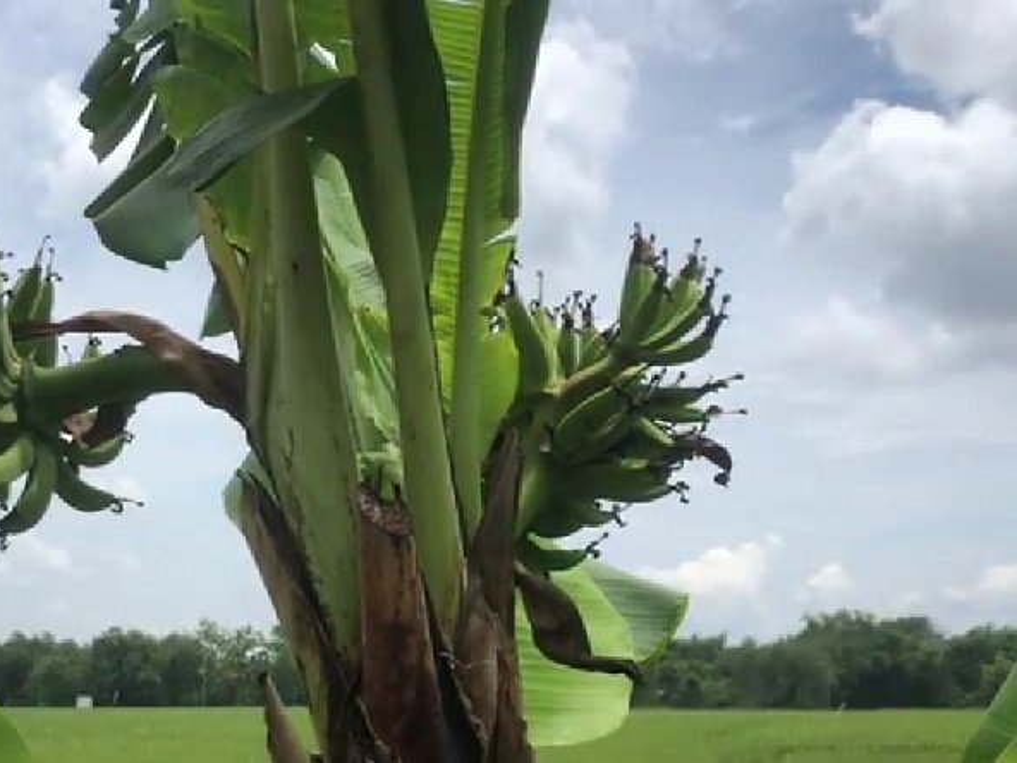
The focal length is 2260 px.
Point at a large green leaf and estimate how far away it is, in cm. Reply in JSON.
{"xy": [193, 169], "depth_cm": 207.7}
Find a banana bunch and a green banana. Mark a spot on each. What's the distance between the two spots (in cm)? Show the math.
Banana bunch: pixel (612, 402), depth ≈ 260.6 cm
Green banana: pixel (621, 480), depth ≈ 261.6 cm
Gap in the image plane ≈ 9.0 cm
Depth gap = 261.6 − 260.6 = 1.0 cm
Straight-line distance = √(gap in the image plane² + depth gap²) = √(9.0² + 1.0²) = 9.1 cm
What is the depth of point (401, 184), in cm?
222.9
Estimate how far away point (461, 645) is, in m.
2.106
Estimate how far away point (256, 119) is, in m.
2.113
